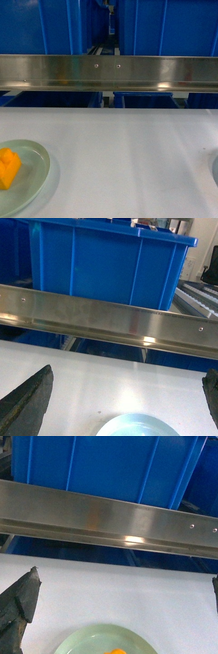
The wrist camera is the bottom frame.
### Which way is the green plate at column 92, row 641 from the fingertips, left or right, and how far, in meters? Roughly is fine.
I'd say 0.03 m left.

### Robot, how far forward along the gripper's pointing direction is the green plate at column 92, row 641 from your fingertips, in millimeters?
Roughly 128 mm.

